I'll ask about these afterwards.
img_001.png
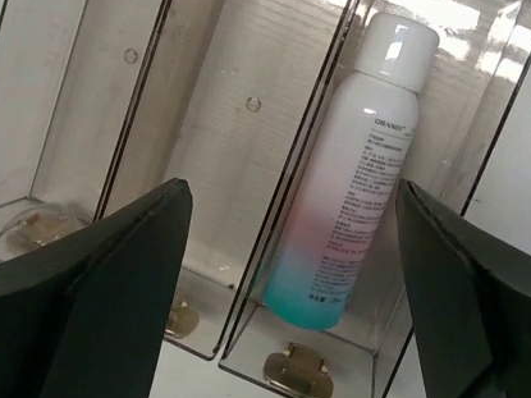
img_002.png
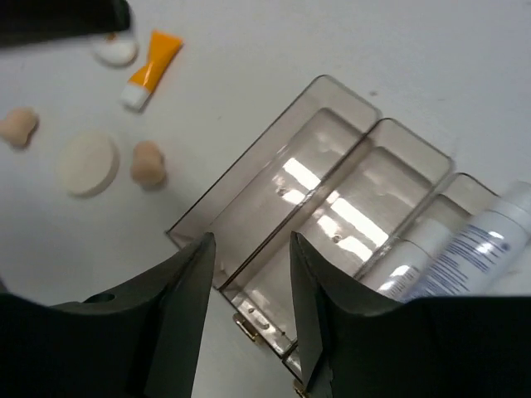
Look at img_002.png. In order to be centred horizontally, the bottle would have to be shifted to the left.
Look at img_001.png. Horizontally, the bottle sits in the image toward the right.
